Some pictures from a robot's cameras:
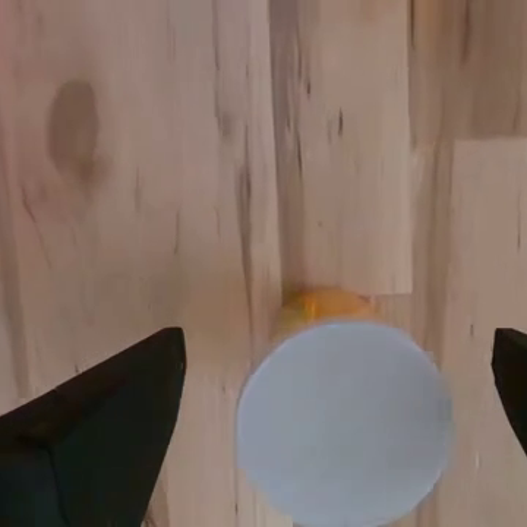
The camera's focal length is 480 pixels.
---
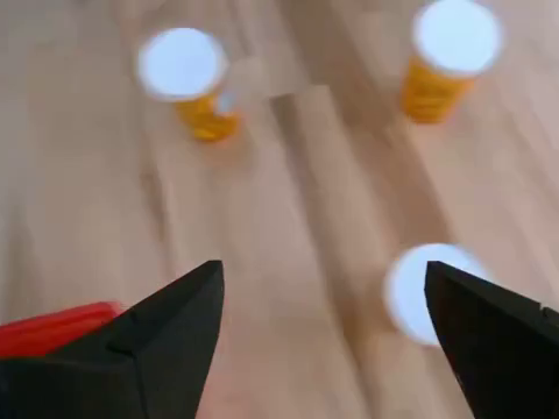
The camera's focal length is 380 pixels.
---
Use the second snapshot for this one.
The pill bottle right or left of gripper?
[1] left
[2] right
[1] left
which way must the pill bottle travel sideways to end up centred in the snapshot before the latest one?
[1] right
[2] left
[2] left
